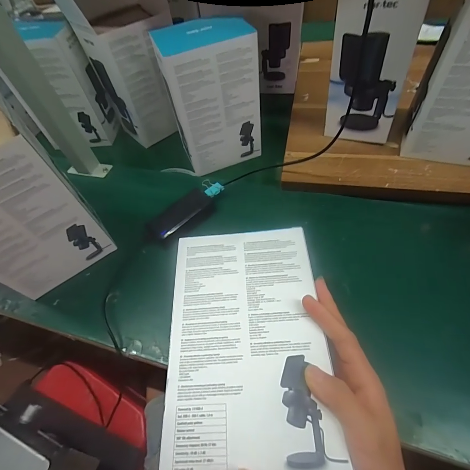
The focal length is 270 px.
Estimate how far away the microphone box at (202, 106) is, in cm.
50.4
